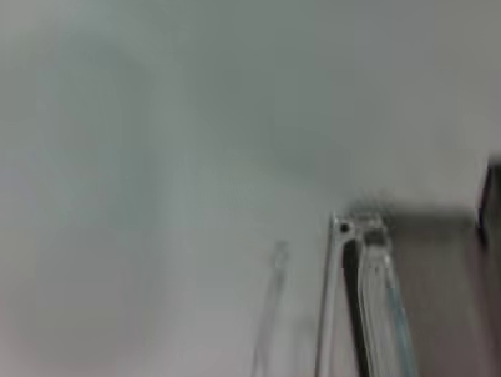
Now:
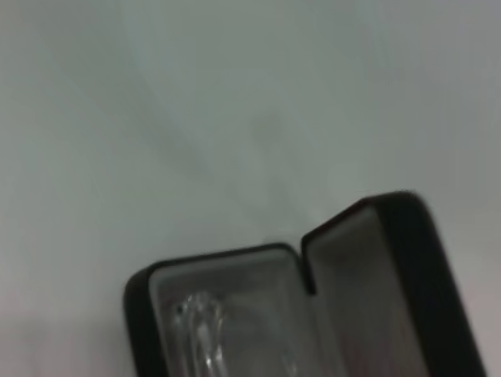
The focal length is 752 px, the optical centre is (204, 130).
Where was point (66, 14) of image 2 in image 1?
[256, 112]
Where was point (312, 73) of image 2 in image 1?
[447, 109]
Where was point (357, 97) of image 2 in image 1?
[491, 119]
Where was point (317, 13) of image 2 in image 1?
[445, 63]
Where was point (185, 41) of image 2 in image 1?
[341, 110]
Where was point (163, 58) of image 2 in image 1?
[327, 125]
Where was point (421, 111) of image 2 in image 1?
out of view
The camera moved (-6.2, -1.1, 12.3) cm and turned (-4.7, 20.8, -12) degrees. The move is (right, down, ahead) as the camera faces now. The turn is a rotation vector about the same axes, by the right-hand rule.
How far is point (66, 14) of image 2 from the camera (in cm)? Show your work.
Match in image 1: (256, 112)
Lens distortion: small
Corrected for the turn = (256, 112) rotated by (4.7, -20.8, 12) degrees = (-13, 30)
Disparity in x = -13 − 66 = -79 px
Pixels from centre = -13 − 204 = -217 px
Depth = (focal length × move right − pixels from centre × move ahead) / disparity = (752 × (-6.2) − (-217) × 12.3) / (-79) = (-4662.4 − (-2669.1)) / (-79) = -1993.3 / (-79) = 25.2 cm
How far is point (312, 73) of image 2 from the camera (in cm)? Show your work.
Match in image 1: (447, 109)
Lens distortion: small
Corrected for the turn = (447, 109) rotated by (4.7, -20.8, 12) degrees = (174, 70)
Disparity in x = 174 − 312 = -138 px
Pixels from centre = 174 − 204 = -30 px
Depth = (focal length × move right − pixels from centre × move ahead) / disparity = (752 × (-6.2) − (-30) × 12.3) / (-138) = (-4662.4 − (-369)) / (-138) = -4293.4 / (-138) = 31.1 cm
